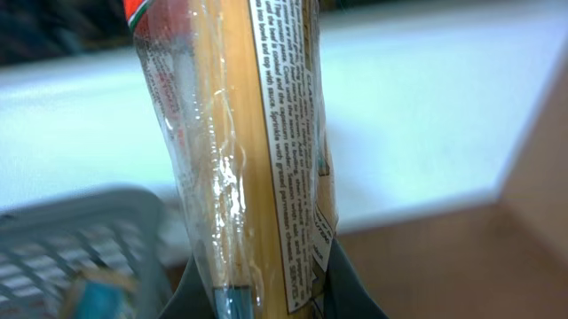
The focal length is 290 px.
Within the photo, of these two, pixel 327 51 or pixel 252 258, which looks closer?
pixel 252 258

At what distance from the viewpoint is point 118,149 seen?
1.303 feet

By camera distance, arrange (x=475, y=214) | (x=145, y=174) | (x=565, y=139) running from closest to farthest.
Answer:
(x=145, y=174), (x=565, y=139), (x=475, y=214)

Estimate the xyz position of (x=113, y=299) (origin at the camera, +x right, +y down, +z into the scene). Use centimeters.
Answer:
(-18.1, 15.2, 30.7)

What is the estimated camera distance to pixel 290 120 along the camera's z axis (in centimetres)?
6.3

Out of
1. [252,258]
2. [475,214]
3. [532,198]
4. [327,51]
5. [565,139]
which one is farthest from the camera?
[475,214]

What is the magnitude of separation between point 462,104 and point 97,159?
55.8 cm

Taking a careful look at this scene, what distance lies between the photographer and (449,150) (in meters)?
0.51

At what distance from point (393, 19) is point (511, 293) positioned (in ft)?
1.54

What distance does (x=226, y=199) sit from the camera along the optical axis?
0.06m

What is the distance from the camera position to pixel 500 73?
1.436 feet

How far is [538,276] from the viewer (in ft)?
1.58

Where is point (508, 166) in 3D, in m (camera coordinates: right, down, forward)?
(0.445, 0.015, 0.560)

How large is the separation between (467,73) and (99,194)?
0.52m

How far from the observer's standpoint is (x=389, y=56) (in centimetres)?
39.3

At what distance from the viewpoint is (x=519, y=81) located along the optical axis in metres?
0.45

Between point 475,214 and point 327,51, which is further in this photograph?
point 475,214

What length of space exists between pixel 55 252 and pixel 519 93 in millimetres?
689

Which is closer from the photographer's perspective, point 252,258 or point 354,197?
point 252,258

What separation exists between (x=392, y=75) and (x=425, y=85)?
59 millimetres

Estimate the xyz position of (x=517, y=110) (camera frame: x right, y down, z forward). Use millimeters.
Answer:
(401, -81, 483)

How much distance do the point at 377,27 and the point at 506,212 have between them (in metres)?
0.49

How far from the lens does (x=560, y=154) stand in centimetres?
47.1
